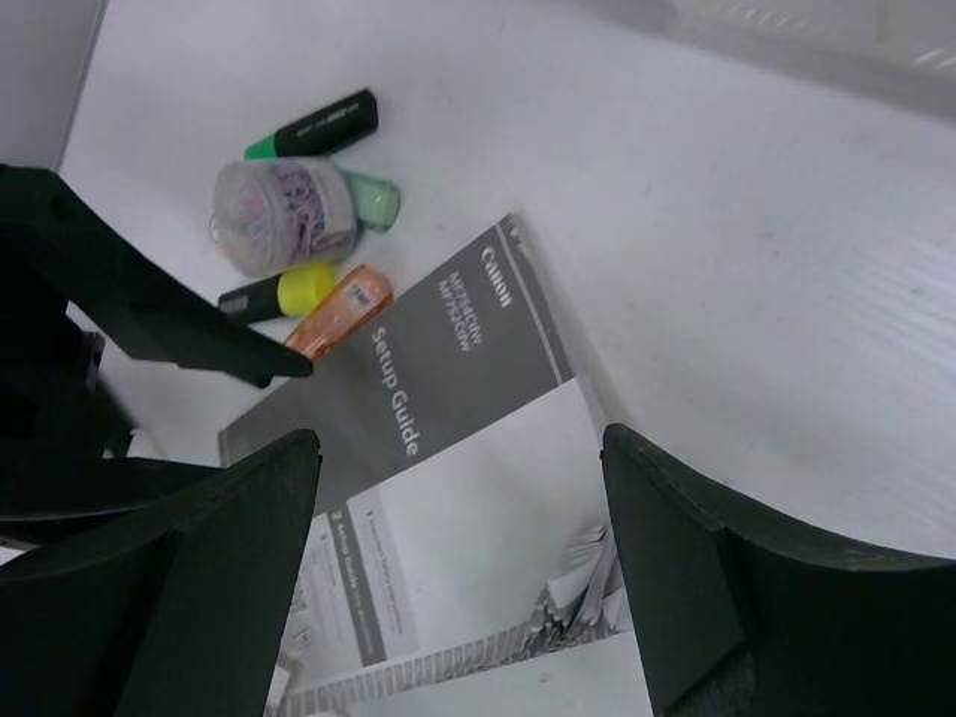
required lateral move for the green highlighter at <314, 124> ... Left.
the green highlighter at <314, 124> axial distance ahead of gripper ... 24.8 cm.
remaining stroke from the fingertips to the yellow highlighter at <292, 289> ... 17.7 cm.
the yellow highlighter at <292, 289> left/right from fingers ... Left by 10.6 cm.
